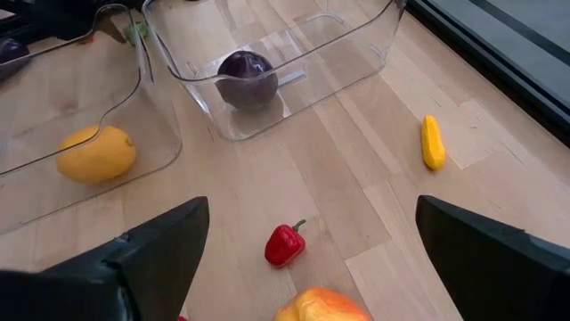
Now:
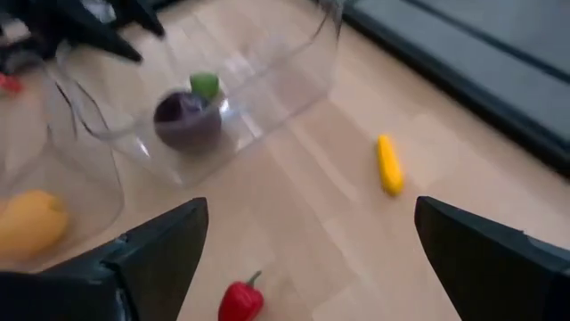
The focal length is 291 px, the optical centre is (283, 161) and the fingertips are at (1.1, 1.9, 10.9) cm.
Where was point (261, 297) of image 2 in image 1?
[303, 241]
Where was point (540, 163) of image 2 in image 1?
out of view
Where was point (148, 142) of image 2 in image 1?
[209, 95]
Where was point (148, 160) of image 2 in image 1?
[207, 111]
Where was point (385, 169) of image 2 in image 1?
[427, 148]
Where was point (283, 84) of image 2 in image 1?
[338, 58]
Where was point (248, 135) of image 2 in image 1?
[300, 101]
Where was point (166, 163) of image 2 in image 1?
[222, 117]
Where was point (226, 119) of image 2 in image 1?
[281, 85]
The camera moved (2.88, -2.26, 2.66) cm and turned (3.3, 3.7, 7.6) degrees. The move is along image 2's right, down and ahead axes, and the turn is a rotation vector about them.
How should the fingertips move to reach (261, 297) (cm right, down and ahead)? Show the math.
Same point in image 1: (303, 241)
Lens distortion: small
With the camera's turn undone = (303, 241) rotated by (-3.3, -3.7, -7.6) degrees = (296, 257)
Shift in y = 257 − 297 = -40 px
Pixels from centre = 257 − 161 = 96 px
Depth = (focal length × move down − pixels from centre × move ahead) / shift = (291 × (-2.26) − 96 × 2.66) / (-40) = (-657.66 − 255.36) / (-40) = -913.02 / (-40) = 22.8 cm
Right of the camera = (x − centre x) × depth / focal length = (261 − 283) × 22.8 / 291 = -1.7 cm
Down from the camera = (y − centre y) × depth / focal length = (297 − 161) × 22.8 / 291 = 10.7 cm
From the fingertips = (right, down, depth) − fingertips = (-1.7, 10.7, 22.8) − (1.1, 1.9, 10.9) = (-2.8, 8.8, 11.9) cm
If I closed now, would that point be between the fingertips? no
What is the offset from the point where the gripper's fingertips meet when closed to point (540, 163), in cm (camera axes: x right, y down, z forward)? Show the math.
Same point in image 1: out of view, so can't triangulate
Depth by eye ≈ 25.9 cm
Right of the camera ≈ 23.2 cm
Down from the camera ≈ 0.2 cm
From the fingertips = (right, down, depth) − fingertips = (23.2, 0.2, 25.9) − (1.1, 1.9, 10.9) = (22.1, -1.7, 15.0) cm
If I closed now, would that point be between the fingertips? no
